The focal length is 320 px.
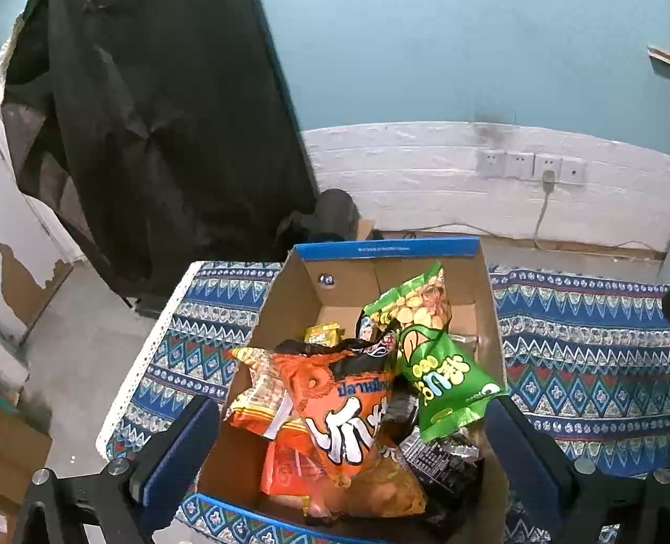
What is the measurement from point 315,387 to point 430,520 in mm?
164

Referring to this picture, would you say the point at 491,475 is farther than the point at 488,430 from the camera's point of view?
Yes

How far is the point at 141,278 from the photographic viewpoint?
71.1cm

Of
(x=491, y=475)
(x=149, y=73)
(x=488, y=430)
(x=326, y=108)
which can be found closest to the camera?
(x=488, y=430)

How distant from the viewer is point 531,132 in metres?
0.699

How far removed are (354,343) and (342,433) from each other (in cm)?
7.0

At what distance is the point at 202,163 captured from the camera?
0.576 m

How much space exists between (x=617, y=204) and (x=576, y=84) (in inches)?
16.23

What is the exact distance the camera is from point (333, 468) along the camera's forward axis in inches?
7.19

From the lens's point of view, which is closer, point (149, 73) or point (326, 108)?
point (149, 73)

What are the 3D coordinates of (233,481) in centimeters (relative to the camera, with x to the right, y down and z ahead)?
(-9.4, 18.4, 23.4)

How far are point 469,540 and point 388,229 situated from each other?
0.976 metres

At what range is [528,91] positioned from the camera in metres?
0.624

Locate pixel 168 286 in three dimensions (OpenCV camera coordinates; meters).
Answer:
(-0.413, 0.027, 0.723)

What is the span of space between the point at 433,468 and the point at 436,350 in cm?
10.3

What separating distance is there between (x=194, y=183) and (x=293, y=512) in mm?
567

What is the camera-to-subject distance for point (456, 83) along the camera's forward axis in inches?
26.99

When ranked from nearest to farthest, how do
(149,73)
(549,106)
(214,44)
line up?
(149,73)
(214,44)
(549,106)

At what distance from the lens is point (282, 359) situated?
247mm

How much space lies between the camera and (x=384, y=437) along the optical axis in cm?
23.8

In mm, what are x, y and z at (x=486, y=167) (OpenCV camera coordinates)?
(427, -311, 824)

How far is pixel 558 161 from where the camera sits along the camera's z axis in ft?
2.350

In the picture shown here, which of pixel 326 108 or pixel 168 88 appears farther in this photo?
pixel 326 108
